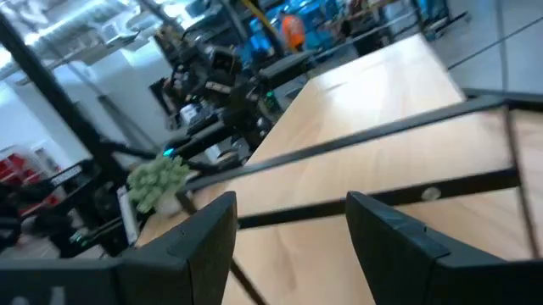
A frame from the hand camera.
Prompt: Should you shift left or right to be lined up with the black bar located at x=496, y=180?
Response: right

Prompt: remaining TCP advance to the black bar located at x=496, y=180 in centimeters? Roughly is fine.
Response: 2

